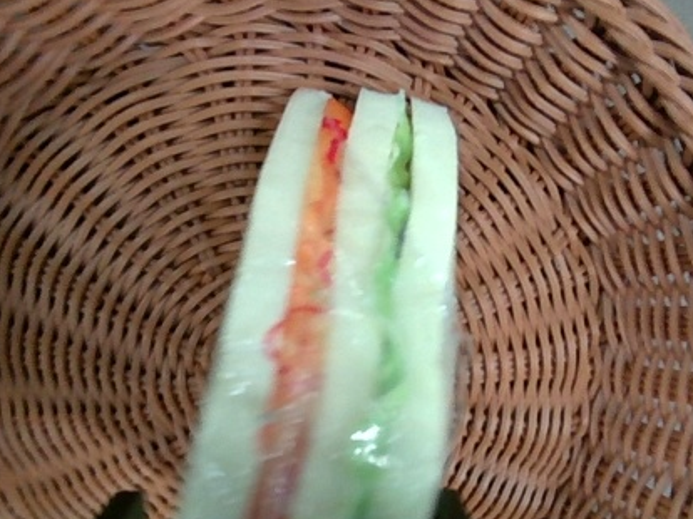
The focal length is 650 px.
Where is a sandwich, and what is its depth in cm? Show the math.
Pixel: (317, 461)
Edge pixels: (208, 383), (449, 434)
Size in pixels = sqrt((449 - 208)^2 + (434 - 383)^2) = 246 px
Physical size ≈ 5.7 cm
Depth = focal length * physical size / size in pixels = 650 * 5.7 / 246 = 15.1 cm
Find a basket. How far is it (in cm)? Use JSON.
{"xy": [64, 76], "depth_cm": 18.9}
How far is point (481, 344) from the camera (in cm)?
21.4
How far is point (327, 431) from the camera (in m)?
0.148
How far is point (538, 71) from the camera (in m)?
0.178
